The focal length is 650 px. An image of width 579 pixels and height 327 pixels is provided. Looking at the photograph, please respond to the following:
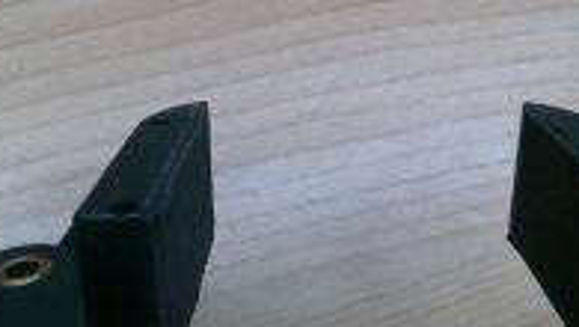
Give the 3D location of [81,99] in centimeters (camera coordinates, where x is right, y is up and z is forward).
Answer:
(-4.4, 1.4, 13.8)

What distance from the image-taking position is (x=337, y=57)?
0.153 meters

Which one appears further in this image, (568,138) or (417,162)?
(417,162)

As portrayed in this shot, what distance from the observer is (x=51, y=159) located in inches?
5.15

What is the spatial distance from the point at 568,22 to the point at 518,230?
3.67 inches

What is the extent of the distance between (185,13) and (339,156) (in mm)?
51

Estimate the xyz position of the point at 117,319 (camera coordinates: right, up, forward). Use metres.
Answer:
(-0.019, -0.018, 0.075)

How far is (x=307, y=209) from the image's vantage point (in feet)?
0.437

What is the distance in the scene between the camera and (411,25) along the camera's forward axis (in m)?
0.161

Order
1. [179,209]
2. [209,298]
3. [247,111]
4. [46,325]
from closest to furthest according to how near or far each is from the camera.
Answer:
[46,325] → [179,209] → [209,298] → [247,111]

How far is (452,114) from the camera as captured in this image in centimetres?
15.0

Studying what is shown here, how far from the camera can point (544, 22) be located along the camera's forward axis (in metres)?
0.169

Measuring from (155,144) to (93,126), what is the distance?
5.4 cm

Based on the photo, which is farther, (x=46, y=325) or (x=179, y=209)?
(x=179, y=209)

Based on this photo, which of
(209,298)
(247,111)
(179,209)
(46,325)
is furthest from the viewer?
(247,111)

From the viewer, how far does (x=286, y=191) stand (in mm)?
134

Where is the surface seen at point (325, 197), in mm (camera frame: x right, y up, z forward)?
(7, -7, 135)

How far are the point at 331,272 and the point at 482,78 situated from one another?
0.210ft

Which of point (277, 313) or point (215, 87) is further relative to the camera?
point (215, 87)

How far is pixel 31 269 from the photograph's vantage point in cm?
7.0

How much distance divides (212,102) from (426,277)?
0.058 metres

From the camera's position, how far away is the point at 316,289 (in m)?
0.125
